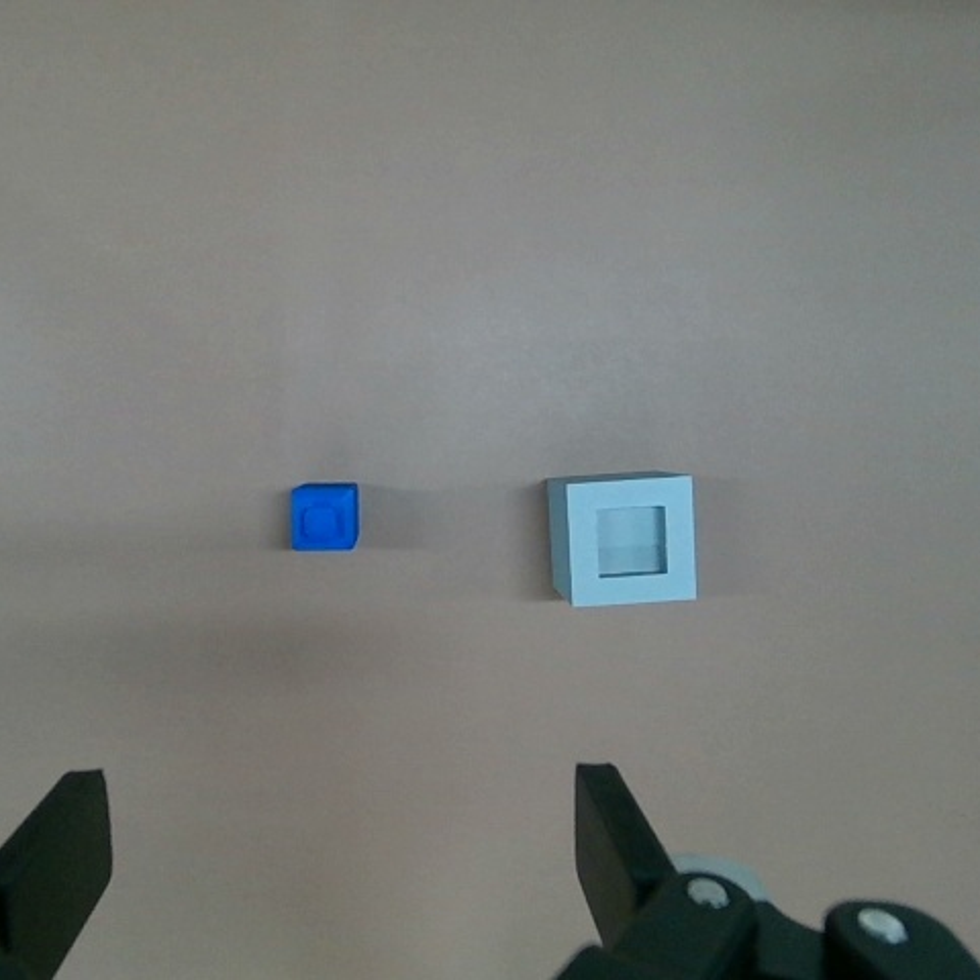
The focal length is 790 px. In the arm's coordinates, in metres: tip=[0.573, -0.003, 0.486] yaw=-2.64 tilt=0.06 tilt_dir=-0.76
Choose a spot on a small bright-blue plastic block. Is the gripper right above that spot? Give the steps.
Small bright-blue plastic block: at (323, 509)
Where the gripper would land: (402, 513)
Gap right in the picture ≈ -0.056 m
Gap up in the picture ≈ 0.011 m
Picture right, in the arm's axes = (cos(yaw), sin(yaw)) = (cos(-2.64), sin(-2.64)) = (-0.877, -0.481)
Picture up, in the arm's axes = (-sin(yaw), cos(yaw)) = (0.481, -0.877)
Move = gap right × picture right + gap up × picture up = -0.056 × (-0.877, -0.481) + 0.011 × (0.481, -0.877) = (0.054, 0.017) m
New position = tip + move = (0.573, -0.003) + (0.054, 0.017) = (0.627, 0.014) m
Distance to move = √(0.054² + 0.017²) = 0.057 m
Lined up (within 0.02 m)? 0.057 ≥ 0.02, so no
